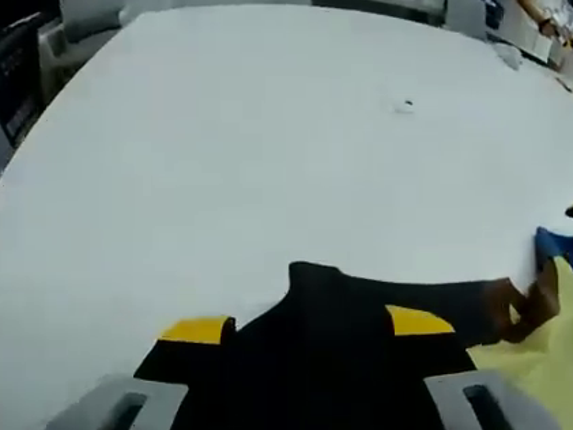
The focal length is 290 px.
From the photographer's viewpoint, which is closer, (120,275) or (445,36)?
(120,275)

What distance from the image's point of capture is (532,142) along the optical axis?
31.5 cm

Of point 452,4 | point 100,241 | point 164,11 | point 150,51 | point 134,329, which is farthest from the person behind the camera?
point 452,4

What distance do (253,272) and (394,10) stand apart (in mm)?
2768

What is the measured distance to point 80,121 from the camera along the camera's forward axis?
254mm

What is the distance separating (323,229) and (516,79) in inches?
30.80

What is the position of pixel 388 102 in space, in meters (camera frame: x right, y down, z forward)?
(0.124, -0.134, 0.316)

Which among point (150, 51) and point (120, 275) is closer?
point (120, 275)

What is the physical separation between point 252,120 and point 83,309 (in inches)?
8.64

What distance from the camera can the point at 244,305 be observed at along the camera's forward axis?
0.157 metres

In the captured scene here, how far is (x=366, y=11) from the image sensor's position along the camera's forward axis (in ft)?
6.452

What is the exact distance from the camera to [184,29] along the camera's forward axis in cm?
46.7

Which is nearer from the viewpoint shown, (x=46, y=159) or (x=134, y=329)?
(x=134, y=329)

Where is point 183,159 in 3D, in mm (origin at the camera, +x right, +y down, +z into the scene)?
(-86, -44, 226)

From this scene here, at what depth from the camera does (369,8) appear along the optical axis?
1947 millimetres

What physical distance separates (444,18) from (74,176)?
93.66 inches

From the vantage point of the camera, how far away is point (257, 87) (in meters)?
0.311

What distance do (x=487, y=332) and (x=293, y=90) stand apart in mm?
304

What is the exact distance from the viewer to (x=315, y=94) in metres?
0.311

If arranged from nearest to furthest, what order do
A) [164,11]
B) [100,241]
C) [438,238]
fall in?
[100,241] → [438,238] → [164,11]

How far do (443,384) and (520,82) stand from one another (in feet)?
2.800

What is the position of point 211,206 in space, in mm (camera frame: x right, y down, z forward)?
(-53, -6, 199)

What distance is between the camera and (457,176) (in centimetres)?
24.2
